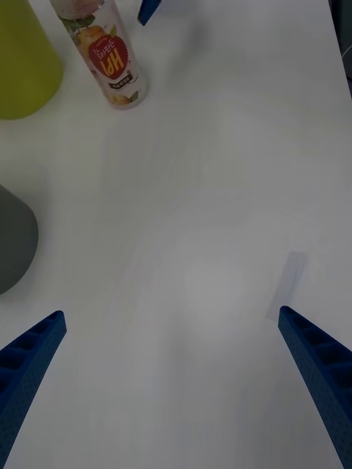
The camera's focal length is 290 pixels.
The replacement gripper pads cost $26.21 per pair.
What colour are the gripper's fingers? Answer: The gripper's fingers are dark blue.
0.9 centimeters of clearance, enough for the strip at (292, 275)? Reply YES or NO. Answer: NO
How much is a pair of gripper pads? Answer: A pair of gripper pads costs $26.21.
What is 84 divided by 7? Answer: It's 12
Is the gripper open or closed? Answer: Open
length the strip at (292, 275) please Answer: 8.4 centimeters
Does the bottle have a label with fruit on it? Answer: Yes, there is fruit pictured on the bottle's label.
